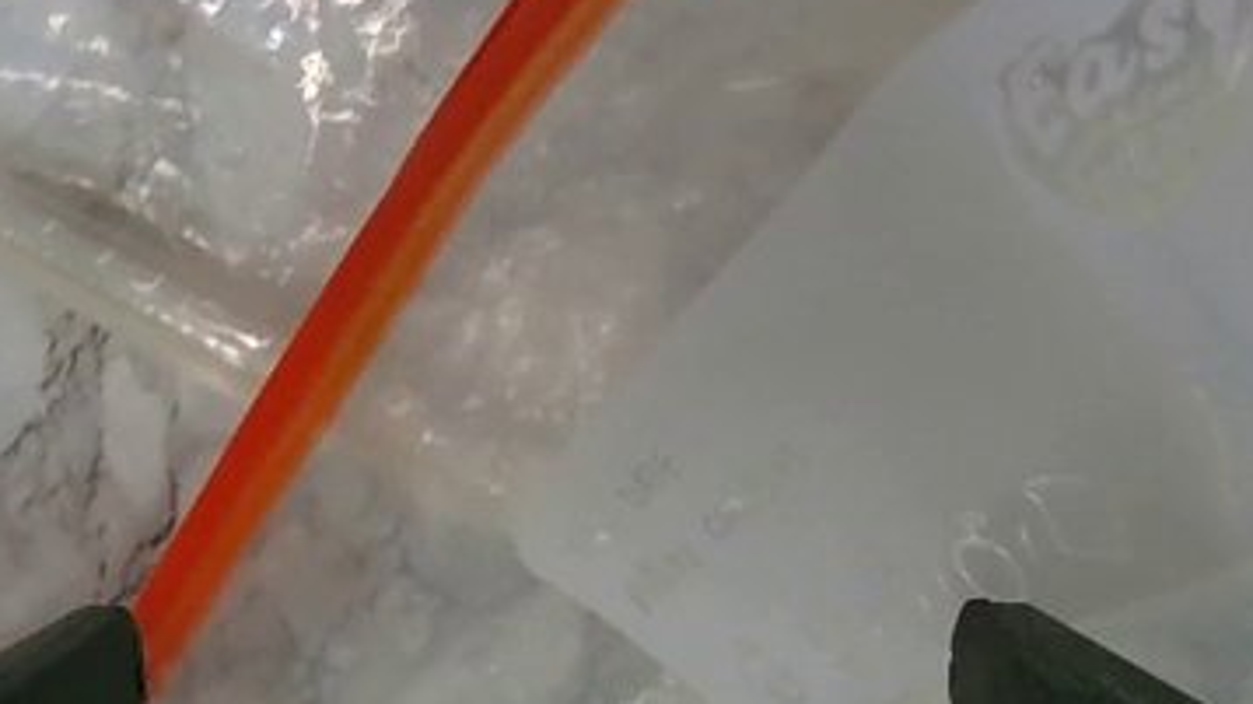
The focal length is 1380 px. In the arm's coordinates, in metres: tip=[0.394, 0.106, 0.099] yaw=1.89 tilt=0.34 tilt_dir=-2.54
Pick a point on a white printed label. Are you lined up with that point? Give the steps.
White printed label: pixel (1034, 348)
Spot straight below the gripper: (607, 302)
Error right in the image ≈ 0.067 m
Error up in the image ≈ -0.004 m
Image right, in the arm's axes = (cos(yaw), sin(yaw)) = (cos(1.89), sin(1.89)) = (-0.314, 0.949)
Image up, in the arm's axes = (-sin(yaw), cos(yaw)) = (-0.949, -0.314)
Move = error right * image right + error up * image up = 0.067 * (-0.314, 0.949) + (-0.004) * (-0.949, -0.314) = (-0.017, 0.065) m
New position = tip + move = (0.394, 0.106) + (-0.017, 0.065) = (0.377, 0.171) m
Distance to move = sqrt((-0.017)^2 + 0.065^2) = 0.067 m
Lined up (within 0.02 m)? 0.067 >= 0.02, so no
